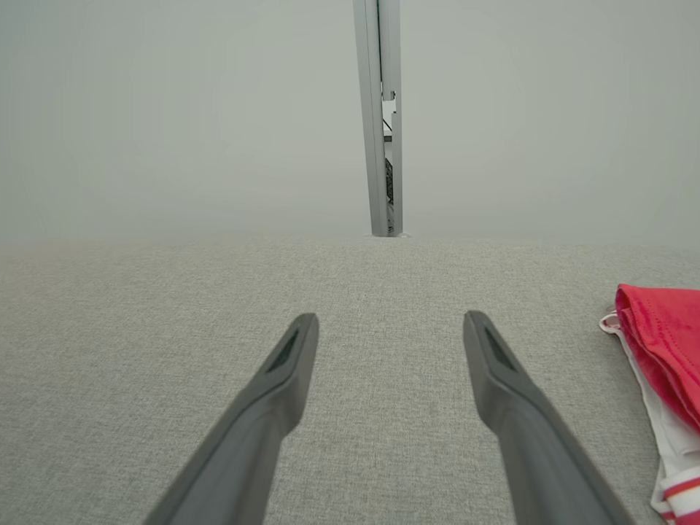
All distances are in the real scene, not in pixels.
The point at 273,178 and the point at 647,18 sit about 65.5 cm from each other.
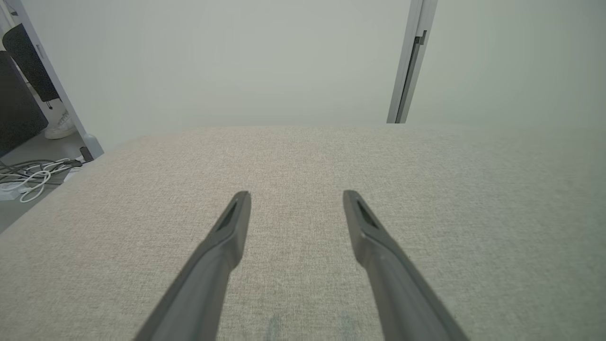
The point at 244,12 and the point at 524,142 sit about 63.6 cm from each other.
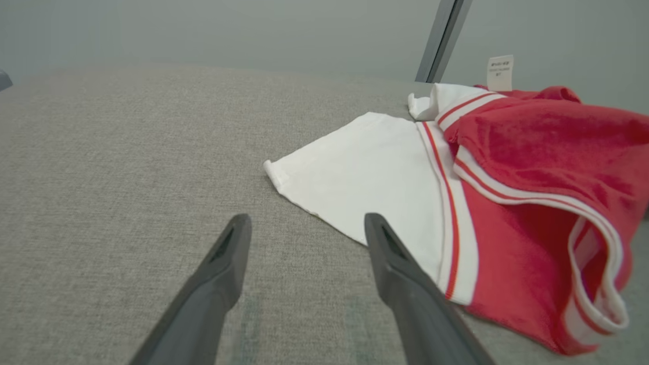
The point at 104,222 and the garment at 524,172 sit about 26.0 cm from each other.
